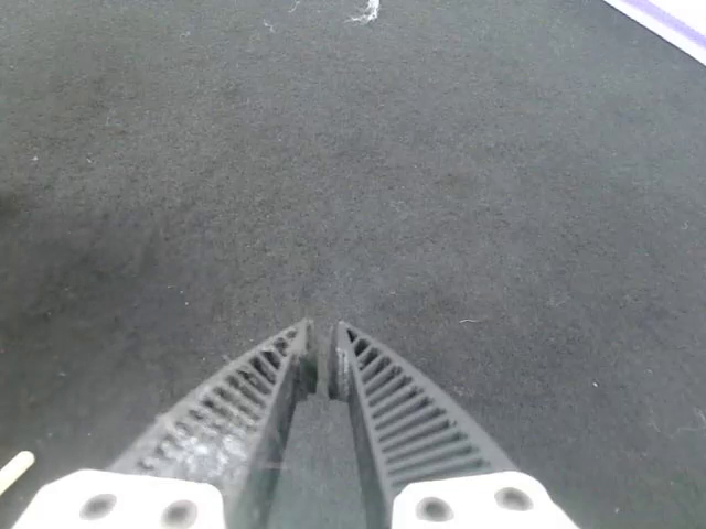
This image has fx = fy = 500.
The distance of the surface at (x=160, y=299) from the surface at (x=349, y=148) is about 10.5 cm.
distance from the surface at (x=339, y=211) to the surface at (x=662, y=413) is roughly 13.8 cm
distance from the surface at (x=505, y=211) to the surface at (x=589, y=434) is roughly 8.9 cm
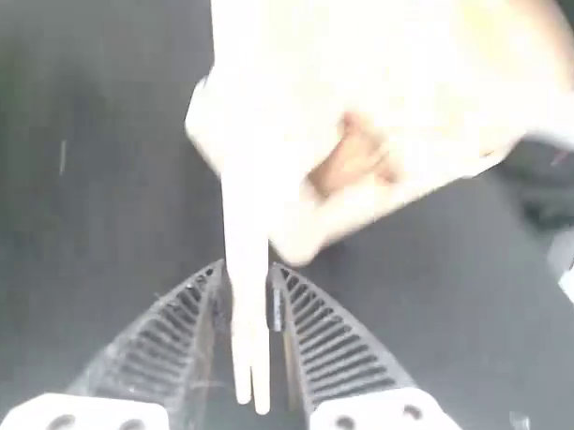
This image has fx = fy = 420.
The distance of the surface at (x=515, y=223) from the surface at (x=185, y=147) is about 34.9 cm.
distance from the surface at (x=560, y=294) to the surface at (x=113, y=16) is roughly 48.6 cm
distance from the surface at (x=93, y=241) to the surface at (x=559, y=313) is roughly 43.6 cm
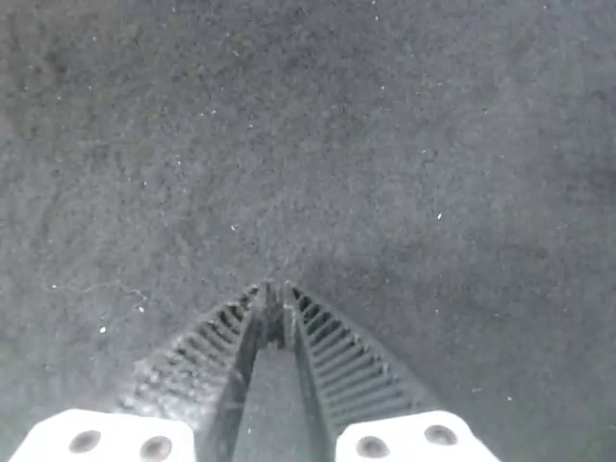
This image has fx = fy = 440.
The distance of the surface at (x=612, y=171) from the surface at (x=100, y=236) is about 16.5 cm.
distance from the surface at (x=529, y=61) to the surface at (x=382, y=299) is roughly 9.0 cm
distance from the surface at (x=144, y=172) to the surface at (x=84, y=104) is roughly 3.3 cm
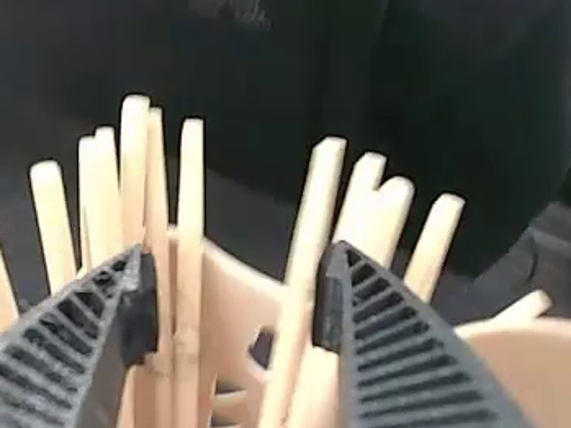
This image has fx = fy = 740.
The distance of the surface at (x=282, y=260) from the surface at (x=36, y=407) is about 29.5 cm.
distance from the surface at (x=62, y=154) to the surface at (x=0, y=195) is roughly 4.5 cm
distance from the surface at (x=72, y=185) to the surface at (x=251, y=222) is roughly 10.0 cm
